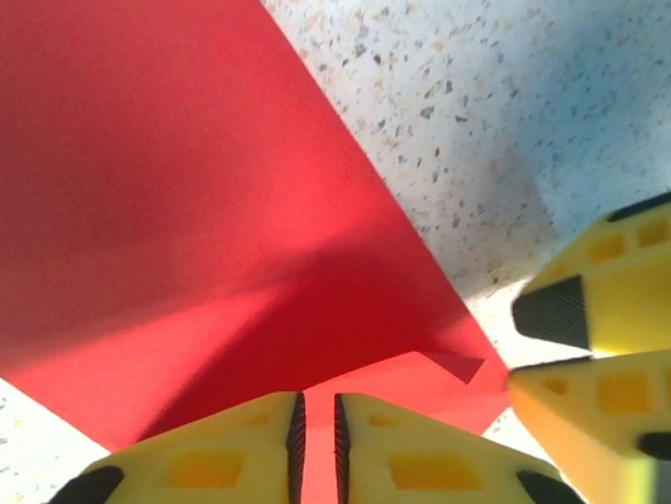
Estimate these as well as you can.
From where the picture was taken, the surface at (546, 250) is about 171 mm away.
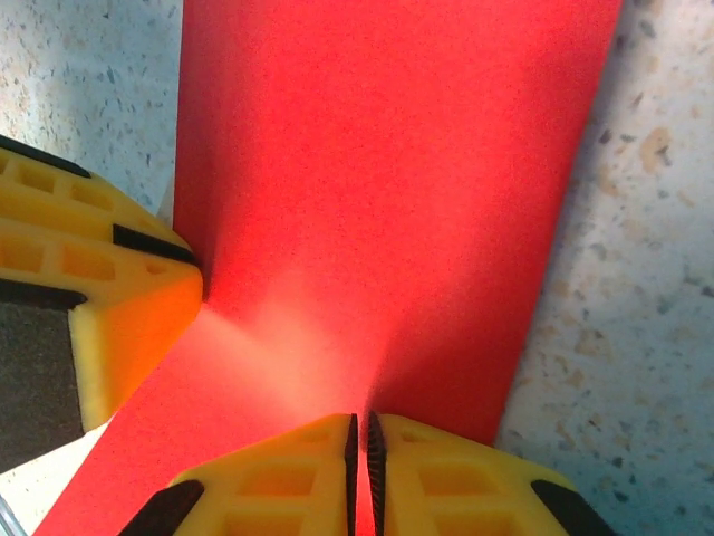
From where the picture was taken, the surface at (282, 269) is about 102 mm away.
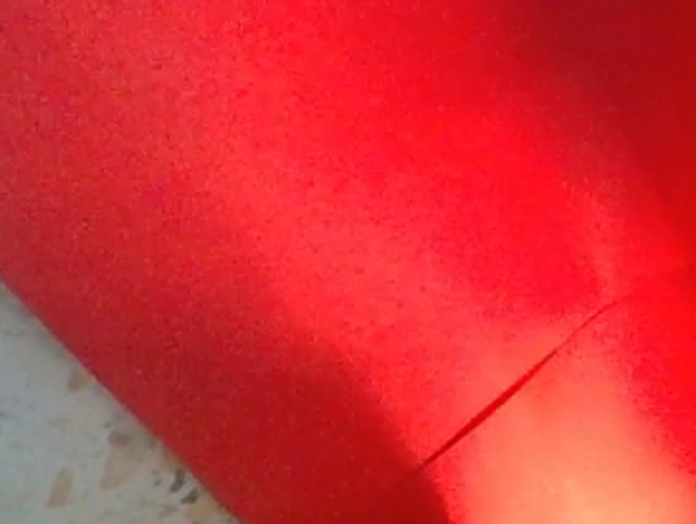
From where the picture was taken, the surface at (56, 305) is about 77 mm away.
